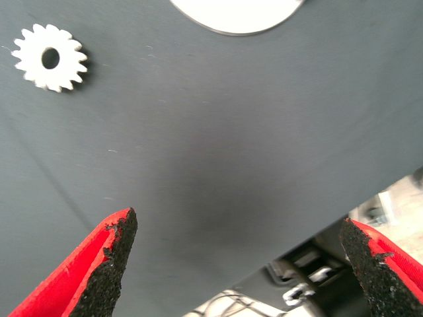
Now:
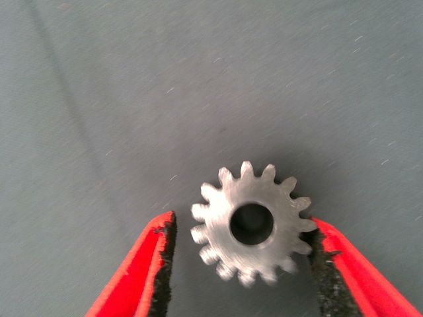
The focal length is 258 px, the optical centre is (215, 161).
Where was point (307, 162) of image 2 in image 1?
[90, 31]
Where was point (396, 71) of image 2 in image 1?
out of view
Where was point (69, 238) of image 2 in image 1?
out of view
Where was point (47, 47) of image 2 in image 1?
out of view
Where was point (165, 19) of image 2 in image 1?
out of view
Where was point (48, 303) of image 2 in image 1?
out of view
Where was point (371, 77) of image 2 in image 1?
out of view
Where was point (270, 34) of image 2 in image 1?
out of view
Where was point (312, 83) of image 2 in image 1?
out of view
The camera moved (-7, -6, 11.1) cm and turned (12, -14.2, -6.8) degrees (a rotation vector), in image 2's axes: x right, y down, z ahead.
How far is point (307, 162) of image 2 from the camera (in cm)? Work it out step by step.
Same point in image 1: (90, 31)
Lens distortion: small
Corrected for the turn = (90, 31) rotated by (-12, 14.2, 6.8) degrees = (179, 92)
Shift in x = 179 - 307 = -128 px
Pixels from centre = 179 - 215 = -36 px
Depth = (focal length * move right - pixels from centre * move ahead) / shift = (258 * (-7) - (-36) * 11.1) / (-128) = (-1806 - (-399.6)) / (-128) = -1406.4 / (-128) = 11.0 cm
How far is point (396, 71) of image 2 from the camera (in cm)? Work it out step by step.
Same point in image 1: out of view, so can't triangulate
Depth ≈ 10.5 cm
